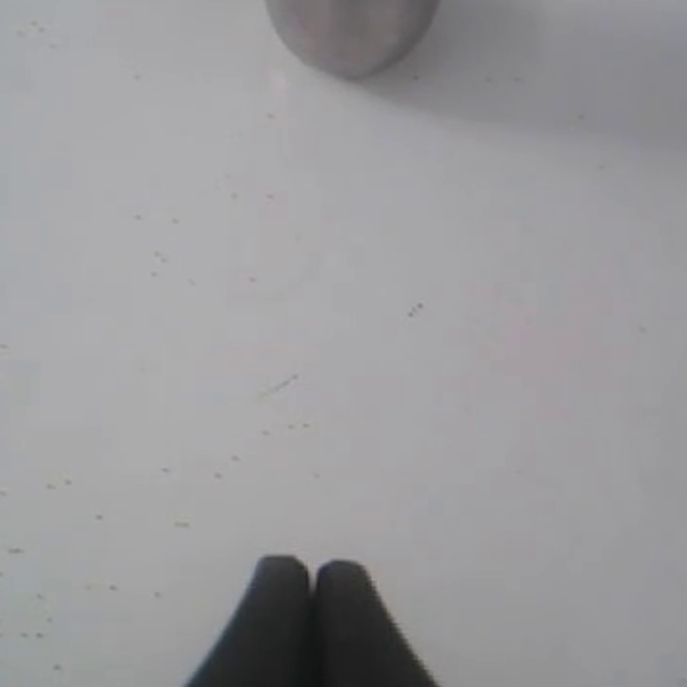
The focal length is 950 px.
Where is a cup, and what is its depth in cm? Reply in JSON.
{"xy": [353, 16], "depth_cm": 37.5}
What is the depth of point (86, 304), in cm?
37.6
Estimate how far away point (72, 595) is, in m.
0.34
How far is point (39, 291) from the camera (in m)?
0.38
